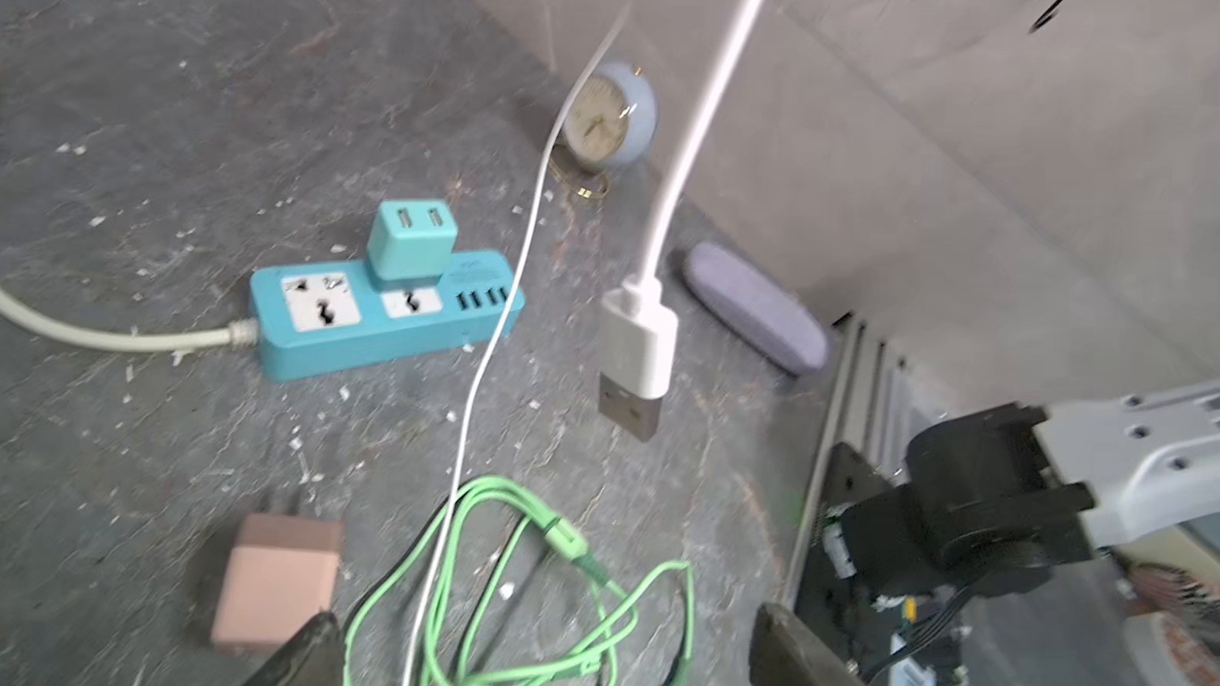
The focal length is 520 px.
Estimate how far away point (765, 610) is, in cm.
9.2
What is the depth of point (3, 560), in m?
0.20
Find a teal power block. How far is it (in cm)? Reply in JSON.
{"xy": [335, 323], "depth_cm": 27.9}
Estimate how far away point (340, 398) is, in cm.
29.0
